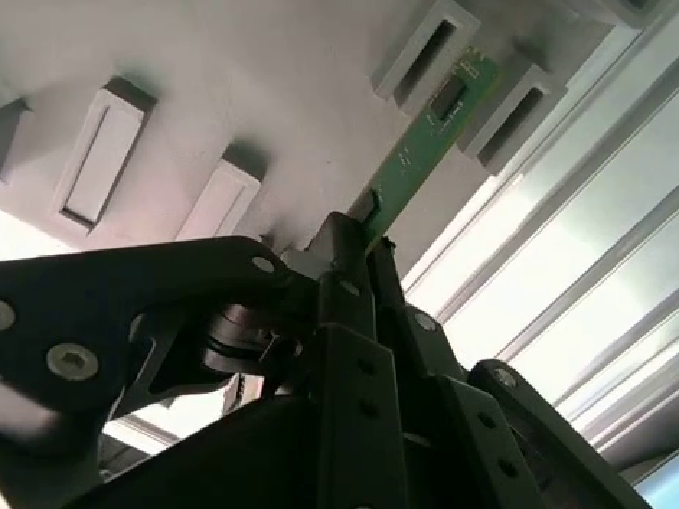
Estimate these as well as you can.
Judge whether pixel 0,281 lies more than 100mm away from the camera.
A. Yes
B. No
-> B
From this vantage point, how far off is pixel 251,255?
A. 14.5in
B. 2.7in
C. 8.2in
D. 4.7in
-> D
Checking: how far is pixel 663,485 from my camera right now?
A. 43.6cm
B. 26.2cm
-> B
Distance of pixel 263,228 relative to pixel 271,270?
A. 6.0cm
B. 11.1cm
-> B
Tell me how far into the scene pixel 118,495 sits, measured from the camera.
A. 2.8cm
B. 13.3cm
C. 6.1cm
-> C
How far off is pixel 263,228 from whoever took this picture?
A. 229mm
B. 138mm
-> A
